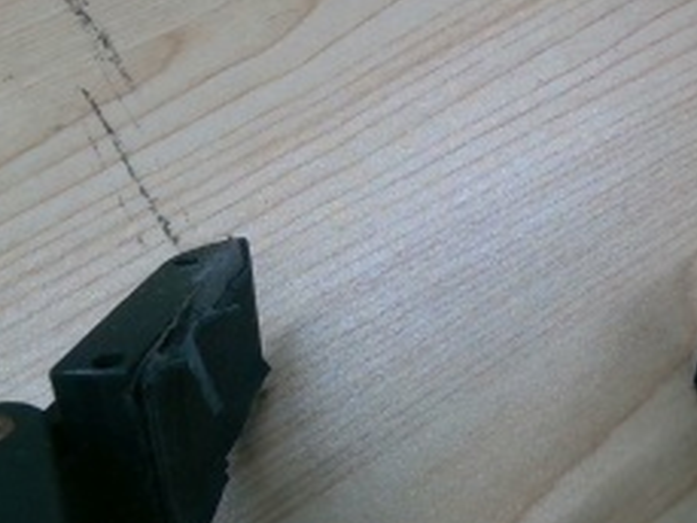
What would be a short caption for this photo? Black gripper finger over marked wood
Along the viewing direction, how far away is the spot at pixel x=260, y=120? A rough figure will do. Around 5 inches
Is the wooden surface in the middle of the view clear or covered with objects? Clear
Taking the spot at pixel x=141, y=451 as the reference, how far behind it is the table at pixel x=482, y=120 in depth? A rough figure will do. Around 2 inches
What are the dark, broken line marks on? The dark marks are on the pale wooden surface.
